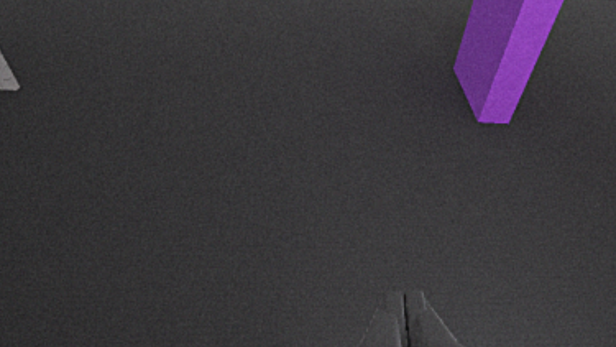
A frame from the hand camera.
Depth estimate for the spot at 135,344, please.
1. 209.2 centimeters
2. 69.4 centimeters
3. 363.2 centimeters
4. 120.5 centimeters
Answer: 4.
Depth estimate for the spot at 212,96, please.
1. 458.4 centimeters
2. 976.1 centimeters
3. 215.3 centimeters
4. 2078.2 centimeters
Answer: 3.
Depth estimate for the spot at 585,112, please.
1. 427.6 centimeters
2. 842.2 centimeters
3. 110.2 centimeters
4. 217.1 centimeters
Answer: 4.
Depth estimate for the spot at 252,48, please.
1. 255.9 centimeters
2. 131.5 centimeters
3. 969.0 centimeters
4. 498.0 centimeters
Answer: 1.
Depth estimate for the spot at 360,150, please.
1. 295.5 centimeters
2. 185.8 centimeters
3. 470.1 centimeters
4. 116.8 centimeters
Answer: 2.
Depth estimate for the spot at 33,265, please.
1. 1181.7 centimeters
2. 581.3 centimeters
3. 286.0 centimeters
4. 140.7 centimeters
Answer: 4.
